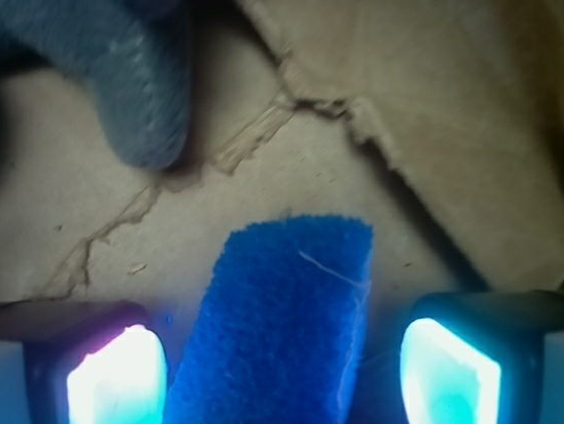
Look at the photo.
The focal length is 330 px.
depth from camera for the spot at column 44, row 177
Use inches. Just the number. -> 2.7
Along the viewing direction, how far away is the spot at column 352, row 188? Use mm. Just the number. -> 82
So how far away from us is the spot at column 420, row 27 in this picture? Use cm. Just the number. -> 9.1
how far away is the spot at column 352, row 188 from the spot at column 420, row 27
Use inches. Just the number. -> 2.0
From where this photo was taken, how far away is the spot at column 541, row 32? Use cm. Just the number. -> 8.0
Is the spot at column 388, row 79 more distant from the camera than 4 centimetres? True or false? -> True
